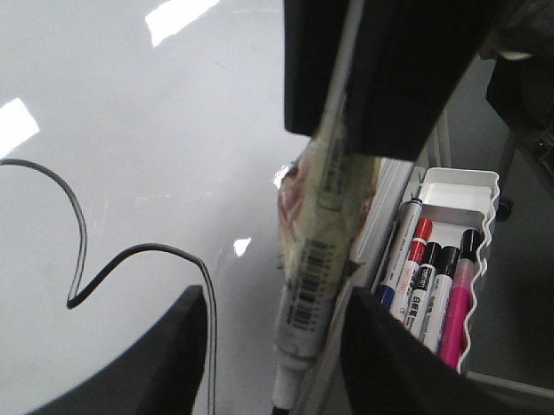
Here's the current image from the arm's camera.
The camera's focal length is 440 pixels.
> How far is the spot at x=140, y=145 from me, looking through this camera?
Looks like 8.6 in.
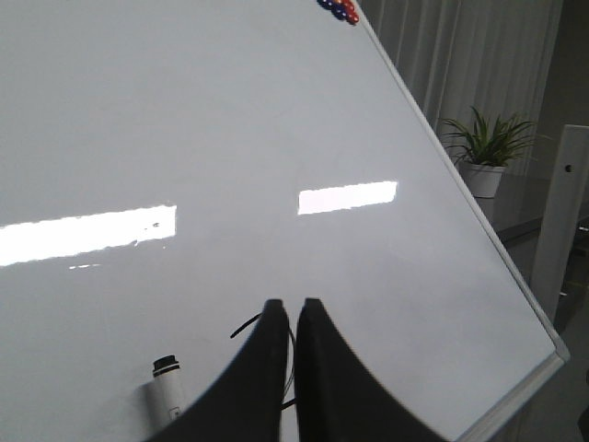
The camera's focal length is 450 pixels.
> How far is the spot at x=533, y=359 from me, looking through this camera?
Looks like 21.9 in.
